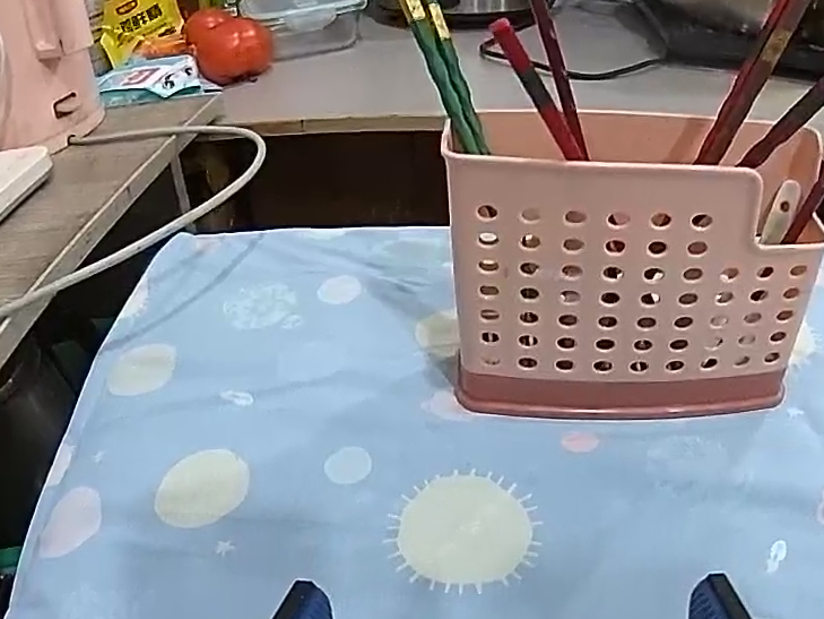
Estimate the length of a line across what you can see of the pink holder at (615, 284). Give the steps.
Actual size ≈ 15.8 cm
Edge pixels: (631, 418), (638, 113)
Apparent size = √((638 − 631)² + (418 − 113)²) = 305 px
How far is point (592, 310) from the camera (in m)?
0.325
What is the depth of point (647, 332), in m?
0.332
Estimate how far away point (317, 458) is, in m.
0.345
